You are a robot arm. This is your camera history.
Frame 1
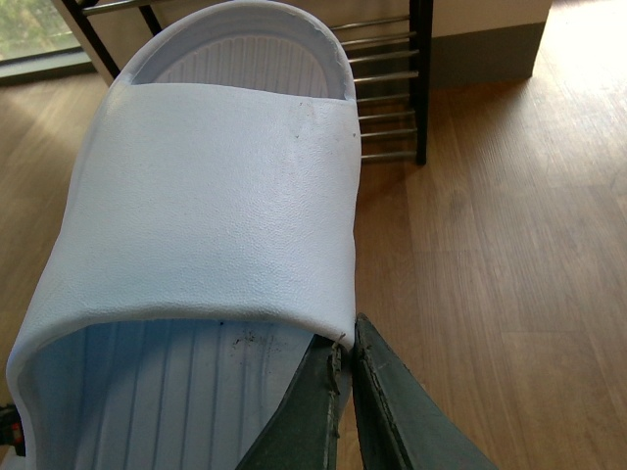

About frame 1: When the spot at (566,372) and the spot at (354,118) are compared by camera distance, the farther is the spot at (566,372).
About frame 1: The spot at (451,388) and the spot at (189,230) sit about 503 mm from each other.
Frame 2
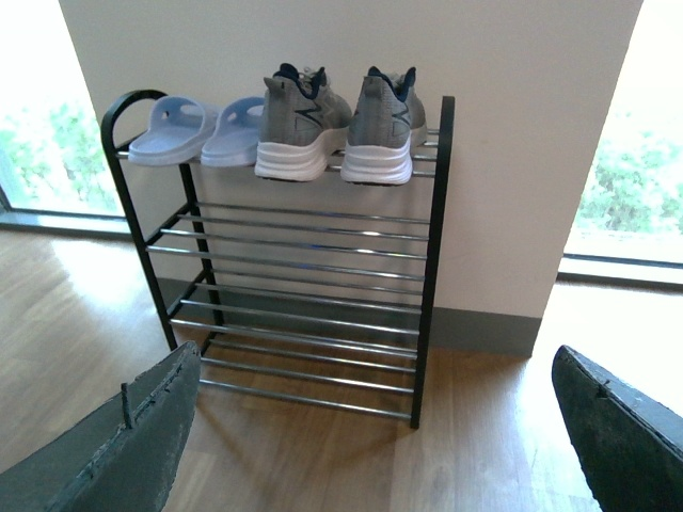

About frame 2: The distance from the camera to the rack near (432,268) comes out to 584 mm.
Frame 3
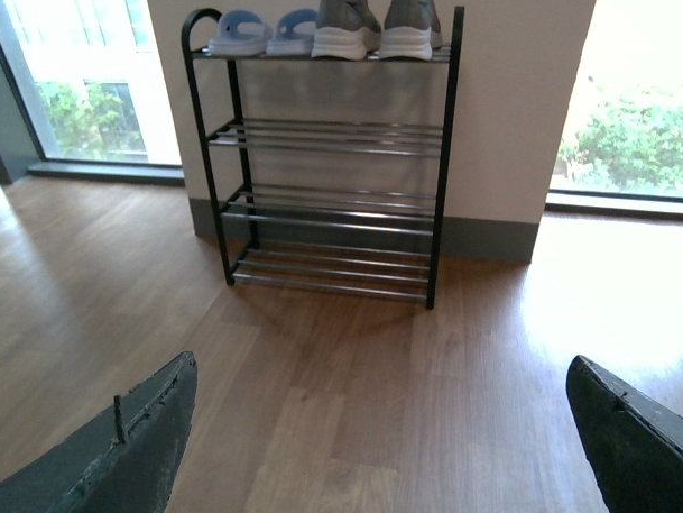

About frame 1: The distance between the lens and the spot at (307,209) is 94 mm.
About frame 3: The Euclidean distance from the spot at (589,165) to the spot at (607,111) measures 167 mm.
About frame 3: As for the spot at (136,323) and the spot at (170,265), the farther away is the spot at (170,265).
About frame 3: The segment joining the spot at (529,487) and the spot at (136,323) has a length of 871 mm.
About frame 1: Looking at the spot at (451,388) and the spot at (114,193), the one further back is the spot at (451,388).
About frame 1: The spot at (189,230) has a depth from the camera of 85 mm.
